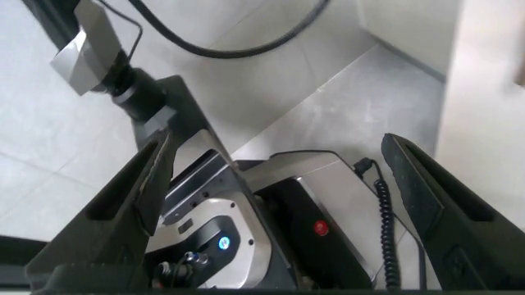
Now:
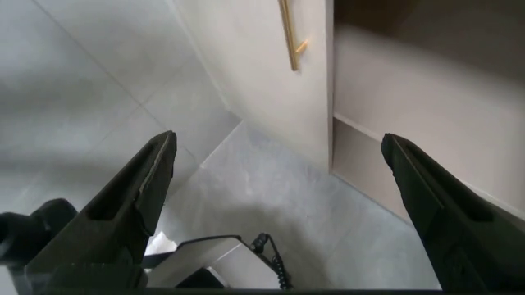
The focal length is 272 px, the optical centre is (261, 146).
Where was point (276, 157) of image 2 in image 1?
[409, 87]
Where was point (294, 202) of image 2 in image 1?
[424, 137]
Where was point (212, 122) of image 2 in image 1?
[341, 37]
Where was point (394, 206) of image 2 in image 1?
out of view
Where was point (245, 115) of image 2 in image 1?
[383, 30]
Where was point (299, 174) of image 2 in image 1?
[438, 107]
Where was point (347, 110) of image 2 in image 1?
out of view
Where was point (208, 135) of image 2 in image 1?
[334, 54]
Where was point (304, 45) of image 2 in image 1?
out of view
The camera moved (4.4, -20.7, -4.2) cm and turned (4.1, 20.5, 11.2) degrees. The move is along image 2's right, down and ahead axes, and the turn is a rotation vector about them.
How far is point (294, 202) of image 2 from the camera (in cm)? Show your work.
Match in image 1: (424, 137)
Lens distortion: small
With the camera's turn undone = (424, 137) rotated by (-4.1, -20.5, -11.2) degrees = (309, 138)
Disparity in y = 138 - 202 = -64 px
Pixels from centre = 138 - 146 = -8 px
Depth = (focal length * move down - pixels from centre * move ahead) / disparity = (272 * (-20.7) - (-8) * (-4.2)) / (-64) = (-5630.4 - 33.6) / (-64) = -5664 / (-64) = 88.5 cm
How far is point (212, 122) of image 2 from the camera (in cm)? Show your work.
Match in image 1: (341, 37)
Lens distortion: small
With the camera's turn undone = (341, 37) rotated by (-4.1, -20.5, -11.2) degrees = (222, 58)
Disparity in y = 58 - 122 = -64 px
Pixels from centre = 58 - 146 = -88 px
Depth = (focal length * move down - pixels from centre * move ahead) / disparity = (272 * (-20.7) - (-88) * (-4.2)) / (-64) = (-5630.4 - 369.6) / (-64) = -6000 / (-64) = 93.8 cm
